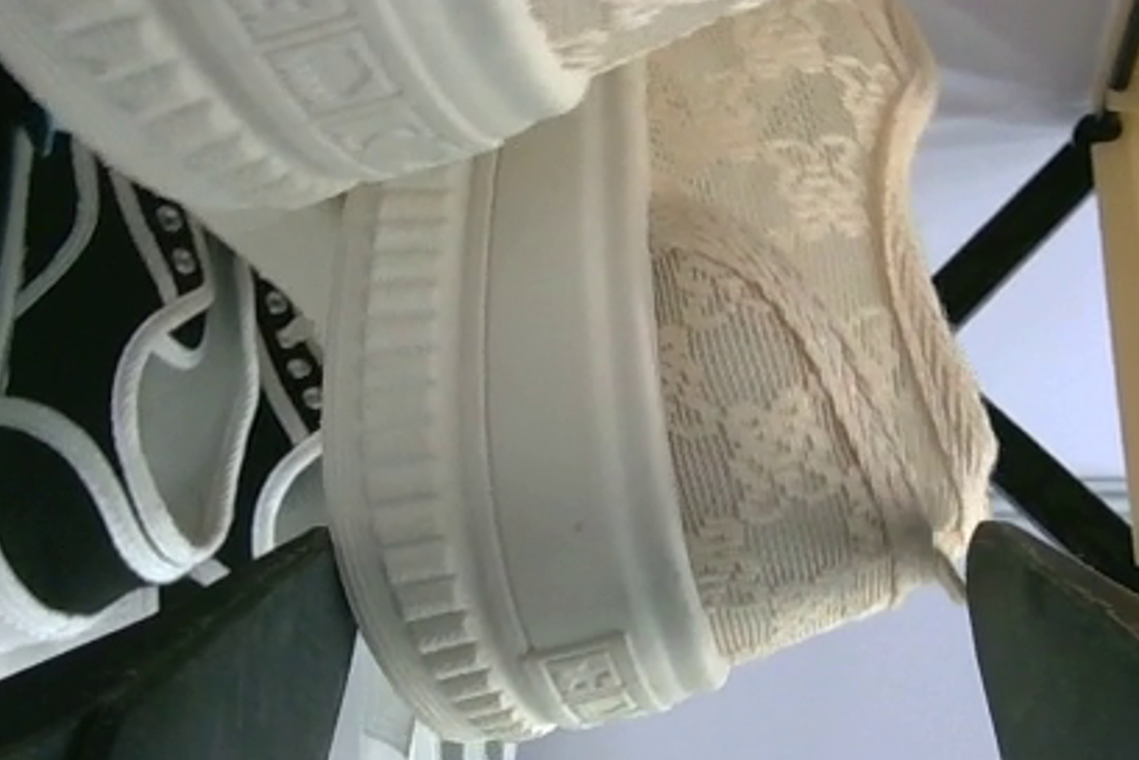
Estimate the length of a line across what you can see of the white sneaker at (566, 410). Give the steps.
Physical size: about 8.4 cm
Opposite edges: (331, 505), (929, 266)
Size in the image = sqrt((929 - 331)^2 + (505 - 266)^2) = 644 px
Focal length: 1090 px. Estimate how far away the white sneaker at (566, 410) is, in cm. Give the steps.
Distance from the camera = focal length * physical size / size in the image = 1090 * 8.4 / 644 = 14.2 cm
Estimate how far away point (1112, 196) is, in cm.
48.8
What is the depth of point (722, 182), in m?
0.146
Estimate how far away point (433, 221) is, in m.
0.140
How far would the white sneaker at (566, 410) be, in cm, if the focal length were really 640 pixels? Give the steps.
Distance from the camera = focal length * physical size / size in the image = 640 * 8.4 / 644 = 8.3 cm
